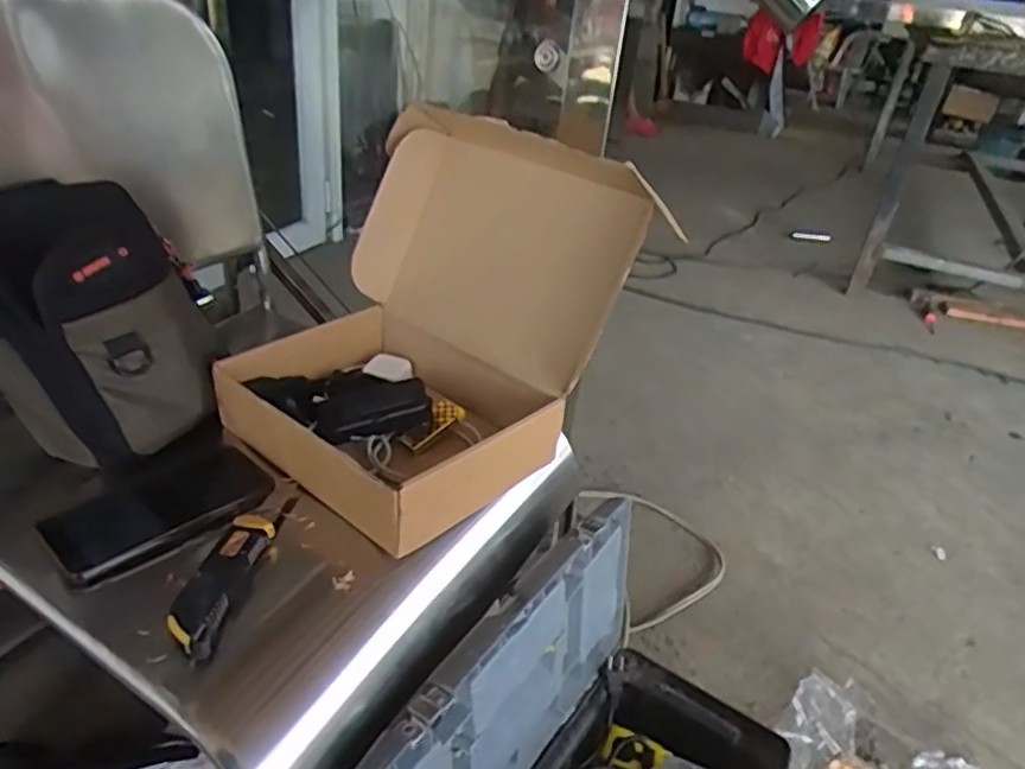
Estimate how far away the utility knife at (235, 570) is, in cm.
55.1
